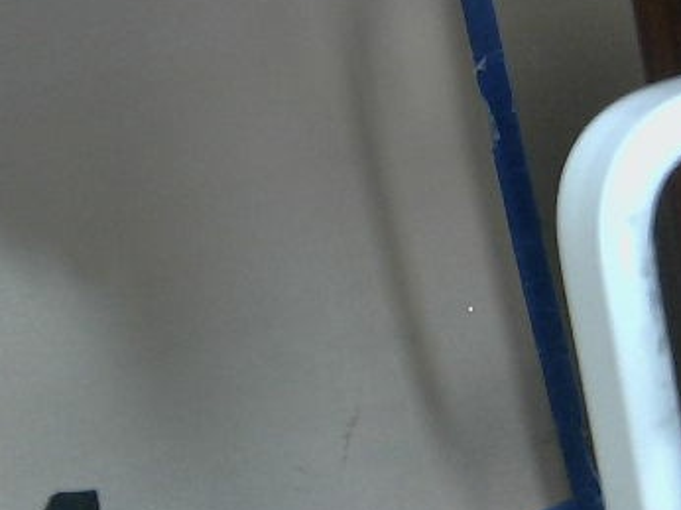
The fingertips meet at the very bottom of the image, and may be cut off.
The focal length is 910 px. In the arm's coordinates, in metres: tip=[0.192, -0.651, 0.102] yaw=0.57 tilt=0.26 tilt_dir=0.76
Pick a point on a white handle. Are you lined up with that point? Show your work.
White handle: pixel (634, 333)
Going straight down, the gripper lands at: (259, 357)
Offset right in the picture ≈ 0.032 m
Offset up in the picture ≈ 0.035 m
Picture right, in the arm's axes = (cos(yaw), sin(yaw)) = (cos(0.57), sin(0.57)) = (0.842, 0.540)
Picture up, in the arm's axes = (-sin(yaw), cos(yaw)) = (-0.540, 0.842)
Move = offset right · picture right + offset up · picture up = 0.032 · (0.842, 0.540) + 0.035 · (-0.540, 0.842) = (0.008, 0.047) m
New position = tip + move = (0.192, -0.651) + (0.008, 0.047) = (0.200, -0.604) m
Distance to move = √(0.008² + 0.047²) = 0.048 m
Lined up (within 0.02 m)? 0.048 ≥ 0.02, so no
